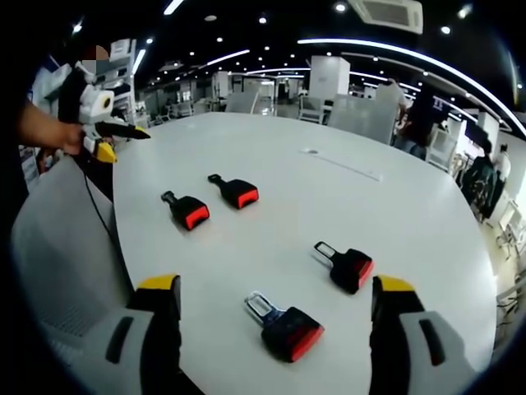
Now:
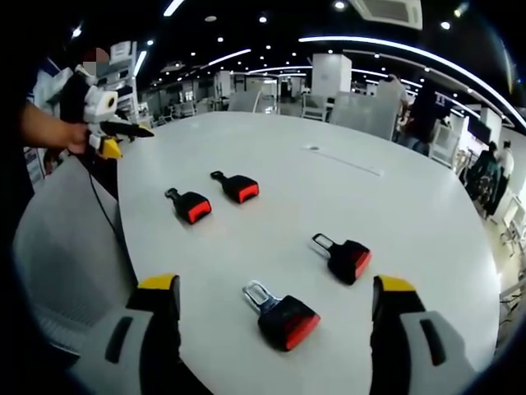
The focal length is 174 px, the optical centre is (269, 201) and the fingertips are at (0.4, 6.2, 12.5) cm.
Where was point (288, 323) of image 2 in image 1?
[292, 335]
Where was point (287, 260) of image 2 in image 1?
[288, 269]
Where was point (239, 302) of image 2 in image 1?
[241, 313]
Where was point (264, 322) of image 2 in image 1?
[268, 335]
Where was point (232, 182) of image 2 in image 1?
[230, 186]
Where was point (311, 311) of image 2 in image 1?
[315, 323]
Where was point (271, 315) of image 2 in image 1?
[275, 327]
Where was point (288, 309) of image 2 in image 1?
[292, 321]
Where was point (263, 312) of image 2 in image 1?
[266, 323]
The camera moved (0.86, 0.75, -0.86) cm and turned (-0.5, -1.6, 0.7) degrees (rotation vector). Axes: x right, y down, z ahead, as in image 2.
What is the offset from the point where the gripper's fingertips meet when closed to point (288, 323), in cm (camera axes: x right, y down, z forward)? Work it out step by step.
Match in image 1: (292, 335)
Lens distortion: too large to triangulate
Depth by eye ≈ 13.0 cm
Right of the camera ≈ 1.7 cm
Down from the camera ≈ 11.2 cm
From the fingertips = (right, down, depth) − fingertips = (1.7, 11.2, 13.0) − (0.4, 6.2, 12.5) = (1.3, 5.0, 0.5) cm
Between the fingers? no
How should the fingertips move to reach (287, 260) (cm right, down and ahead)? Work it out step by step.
Match in image 1: (288, 269)
Lens distortion: small
Corrected for the turn = (288, 269) rotated by (0.5, 1.6, -0.7) degrees = (294, 267)
Shift in x = 294 − 287 = 7 px, too small to triangulate
Depth by eye ≈ 22.4 cm
Right of the camera ≈ 2.4 cm
Down from the camera ≈ 7.9 cm
From the fingertips = (right, down, depth) − fingertips = (2.4, 7.9, 22.4) − (0.4, 6.2, 12.5) = (2.0, 1.7, 9.9) cm
Between the fingers? no
